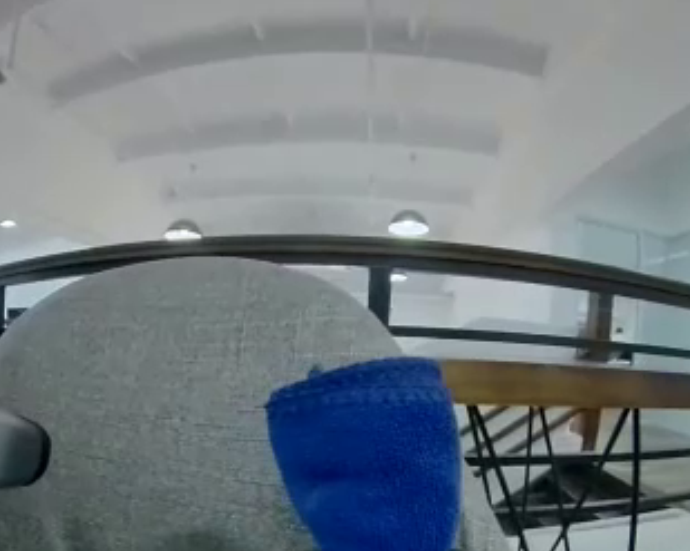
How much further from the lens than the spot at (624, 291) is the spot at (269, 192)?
5.25m.
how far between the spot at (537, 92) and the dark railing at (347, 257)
I get 3.73m.
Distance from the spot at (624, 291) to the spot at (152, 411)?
1.15m or so.
